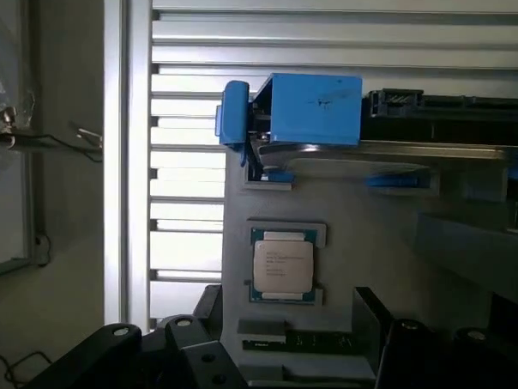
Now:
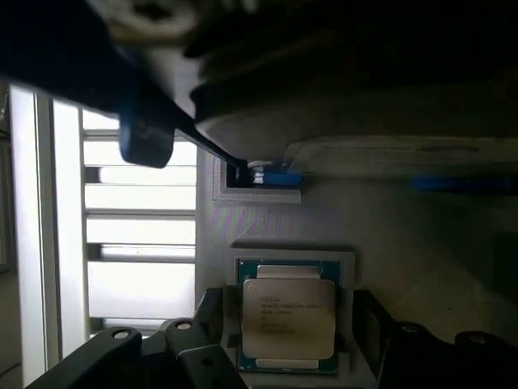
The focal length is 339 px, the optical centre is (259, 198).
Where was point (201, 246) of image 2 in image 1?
[227, 220]
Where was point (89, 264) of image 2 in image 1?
[151, 233]
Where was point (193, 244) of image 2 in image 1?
[221, 220]
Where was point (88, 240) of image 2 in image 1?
[151, 217]
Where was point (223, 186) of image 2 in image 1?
[243, 182]
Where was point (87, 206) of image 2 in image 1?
[151, 194]
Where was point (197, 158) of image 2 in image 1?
[226, 163]
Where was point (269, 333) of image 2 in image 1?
[271, 275]
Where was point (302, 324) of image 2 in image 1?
[292, 269]
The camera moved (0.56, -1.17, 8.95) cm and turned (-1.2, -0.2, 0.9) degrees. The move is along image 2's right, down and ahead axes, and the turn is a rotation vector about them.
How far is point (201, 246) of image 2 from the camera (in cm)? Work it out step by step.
Match in image 1: (227, 220)
Lens distortion: small
Without the rotation = (227, 220) rotated by (1.2, 0.2, -0.9) degrees = (229, 213)
Disparity in y = 213 - 246 = -33 px
Pixels from centre = 213 - 198 = 15 px
Depth = (focal length · move down - pixels from centre · move ahead) / disparity = (339 · (-1.17) - 15 · 8.95) / (-33) = (-396.63 - 134.25) / (-33) = -530.88 / (-33) = 16.1 cm
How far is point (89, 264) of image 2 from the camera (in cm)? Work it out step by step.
Match in image 1: (151, 233)
Lens distortion: small
Without the rotation = (151, 233) rotated by (1.2, 0.2, -0.9) degrees = (153, 227)
Disparity in x = 153 - 89 = 64 px
Pixels from centre = 153 - 259 = -106 px
Depth = (focal length · move right - pixels from centre · move ahead) / disparity = (339 · 0.56 - (-106) · 8.95) / 64 = (189.84 - (-948.7)) / 64 = 1138.54 / 64 = 17.8 cm
